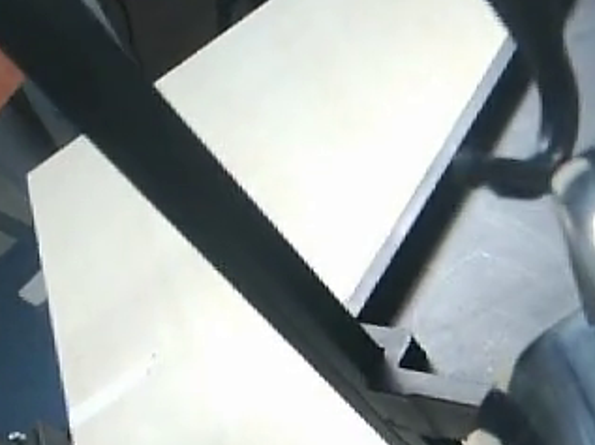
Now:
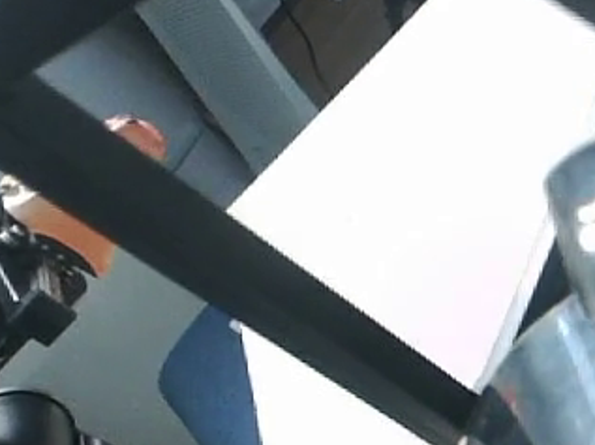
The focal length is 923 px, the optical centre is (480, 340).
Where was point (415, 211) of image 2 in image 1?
[260, 195]
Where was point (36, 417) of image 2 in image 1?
out of view
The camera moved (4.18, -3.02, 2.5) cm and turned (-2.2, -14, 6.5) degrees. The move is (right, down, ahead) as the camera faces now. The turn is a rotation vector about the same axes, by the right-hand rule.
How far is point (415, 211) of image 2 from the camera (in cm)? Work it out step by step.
In image 1: (260, 195)
Lens distortion: small
Without the rotation = (260, 195) rotated by (2.2, 14, -6.5) degrees = (472, 176)
Parallax in x = 472 - 415 = 57 px
Pixels from centre = 472 - 480 = -8 px
Depth = (focal length * move right - pixels from centre * move ahead) / parallax = (923 * 4.18 - (-8) * 2.5) / 57 = (3858.14 - (-20)) / 57 = 3878.14 / 57 = 68.0 cm
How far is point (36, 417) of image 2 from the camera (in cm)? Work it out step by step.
In image 1: out of view, so can't triangulate
Estimated depth ≈ 53.0 cm
